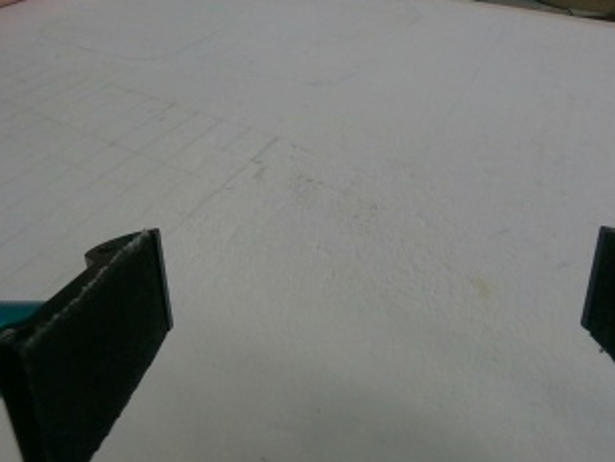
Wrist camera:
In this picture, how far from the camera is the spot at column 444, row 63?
29.9 cm
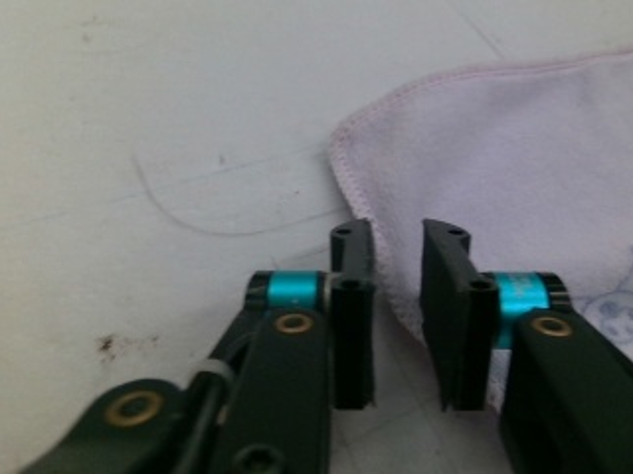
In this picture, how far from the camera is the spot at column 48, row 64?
14.6 cm
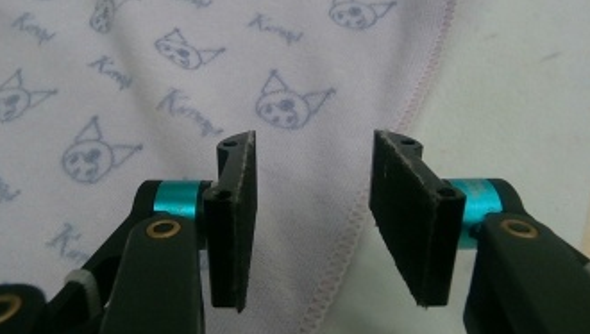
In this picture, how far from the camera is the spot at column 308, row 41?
16.7 cm
